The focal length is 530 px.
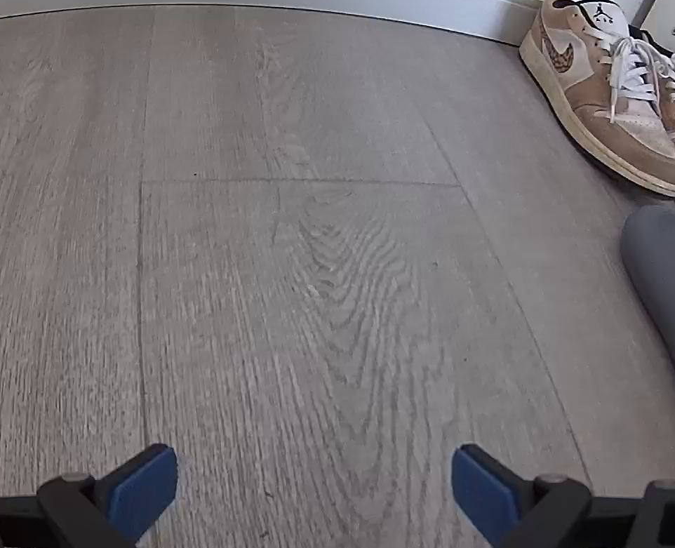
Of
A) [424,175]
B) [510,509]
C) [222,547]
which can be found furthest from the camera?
[424,175]

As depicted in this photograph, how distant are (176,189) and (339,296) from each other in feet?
0.34

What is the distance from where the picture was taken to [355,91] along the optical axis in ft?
1.21

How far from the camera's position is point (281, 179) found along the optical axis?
0.29 metres

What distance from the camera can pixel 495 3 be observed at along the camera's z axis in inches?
18.66

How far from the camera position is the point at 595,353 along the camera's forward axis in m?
0.27

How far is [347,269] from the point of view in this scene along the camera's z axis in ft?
0.85

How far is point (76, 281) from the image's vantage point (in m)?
0.22

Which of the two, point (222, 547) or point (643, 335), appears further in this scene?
point (643, 335)

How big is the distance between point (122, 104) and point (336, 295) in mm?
192

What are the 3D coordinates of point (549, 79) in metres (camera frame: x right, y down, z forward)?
(0.200, -0.187, 0.443)

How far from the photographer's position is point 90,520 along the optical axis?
71 mm

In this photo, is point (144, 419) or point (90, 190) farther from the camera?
point (90, 190)

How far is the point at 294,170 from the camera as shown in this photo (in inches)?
11.68

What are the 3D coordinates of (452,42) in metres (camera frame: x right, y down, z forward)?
(0.116, -0.233, 0.478)

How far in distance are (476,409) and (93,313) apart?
17.7 centimetres

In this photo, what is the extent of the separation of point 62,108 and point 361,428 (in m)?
0.27

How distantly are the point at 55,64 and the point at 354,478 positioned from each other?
0.34 meters

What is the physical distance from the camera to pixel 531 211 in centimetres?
33.0

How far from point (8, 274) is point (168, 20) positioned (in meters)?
0.28

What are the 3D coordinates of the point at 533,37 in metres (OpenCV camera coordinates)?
(0.202, -0.246, 0.473)

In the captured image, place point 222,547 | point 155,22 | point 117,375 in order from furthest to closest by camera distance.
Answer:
1. point 155,22
2. point 117,375
3. point 222,547

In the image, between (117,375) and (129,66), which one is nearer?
(117,375)
